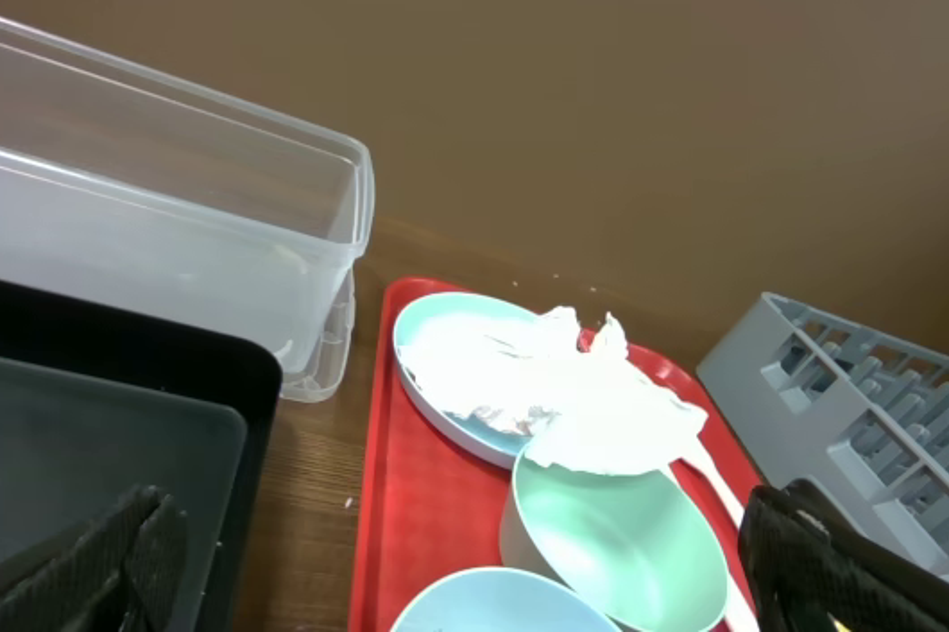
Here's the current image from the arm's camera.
### Left or right: which way must the jaws travel to line up with the red serving tray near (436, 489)?
left

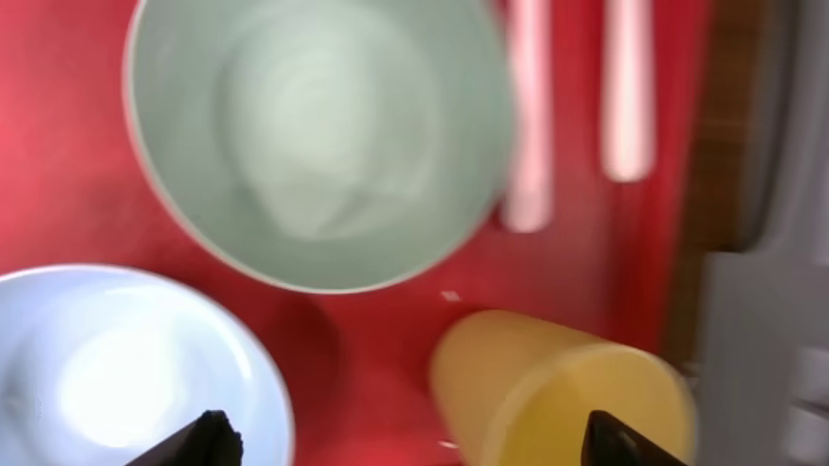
### Left or right: which way must the jaws travel to line up with the red serving tray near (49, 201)?
left

